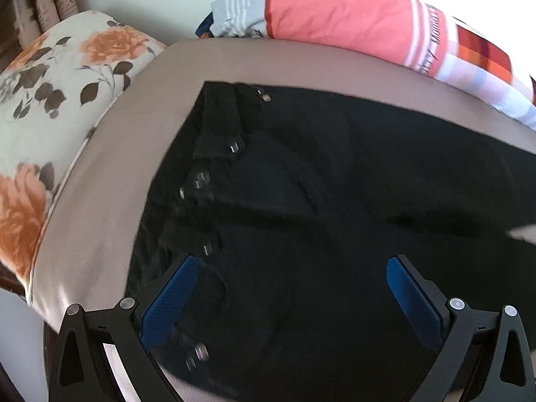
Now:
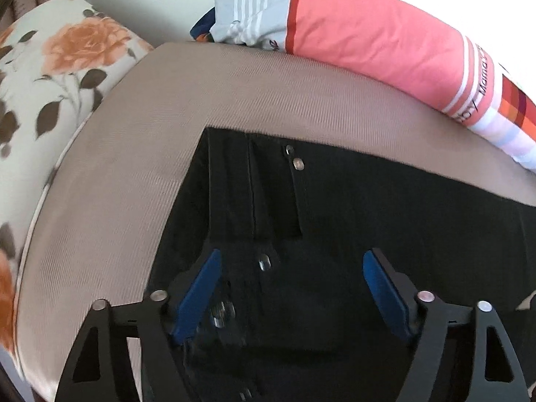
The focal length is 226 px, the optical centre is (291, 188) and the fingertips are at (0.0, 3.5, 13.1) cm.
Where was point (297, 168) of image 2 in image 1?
[265, 100]
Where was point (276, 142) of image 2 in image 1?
[252, 87]
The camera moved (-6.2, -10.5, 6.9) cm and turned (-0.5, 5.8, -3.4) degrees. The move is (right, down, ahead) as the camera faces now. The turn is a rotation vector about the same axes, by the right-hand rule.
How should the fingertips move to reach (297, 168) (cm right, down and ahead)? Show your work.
In image 1: (265, 100)
Lens distortion: too large to triangulate
Depth ≈ 21.2 cm
Right of the camera = (x − centre x) × depth ÷ focal length = (297 − 291) × 21.2 ÷ 226 = 0.6 cm
Down from the camera = (y − centre y) × depth ÷ focal length = (168 − 188) × 21.2 ÷ 226 = -1.9 cm
Offset = (right, down, depth) − fingertips = (0.6, -1.9, 21.2) − (0.0, 3.5, 13.1) = (0.6, -5.4, 8.1) cm
Would closing now pinch that exact spot? no
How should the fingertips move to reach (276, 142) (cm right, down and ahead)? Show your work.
In image 1: (252, 87)
Lens distortion: too large to triangulate
Depth ≈ 21.9 cm
Right of the camera = (x − centre x) × depth ÷ focal length = (276 − 291) × 21.9 ÷ 226 = -1.5 cm
Down from the camera = (y − centre y) × depth ÷ focal length = (142 − 188) × 21.9 ÷ 226 = -4.5 cm
Offset = (right, down, depth) − fingertips = (-1.5, -4.5, 21.9) − (0.0, 3.5, 13.1) = (-1.5, -8.0, 8.8) cm
Would closing now pinch that exact spot? no
